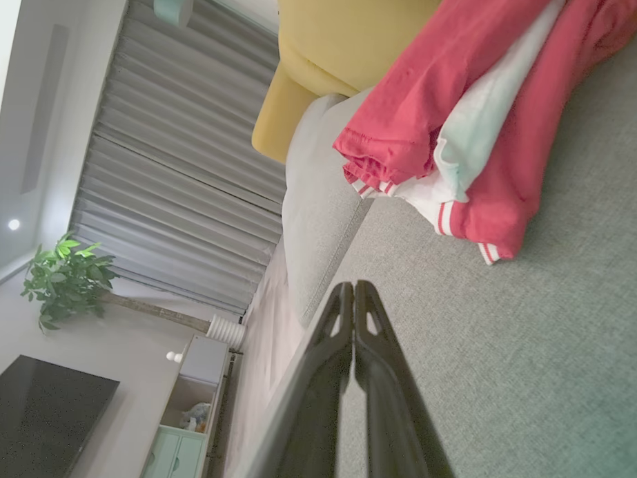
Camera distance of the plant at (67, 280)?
2.99 m
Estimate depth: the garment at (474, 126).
0.16 m
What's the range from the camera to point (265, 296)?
3.29 m
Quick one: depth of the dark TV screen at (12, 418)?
2.13 m
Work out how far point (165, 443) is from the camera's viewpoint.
2.12 m
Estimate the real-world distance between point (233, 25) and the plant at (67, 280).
2.66 m
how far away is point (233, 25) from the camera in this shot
3.28 m
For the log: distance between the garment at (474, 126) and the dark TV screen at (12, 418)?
3.04 m
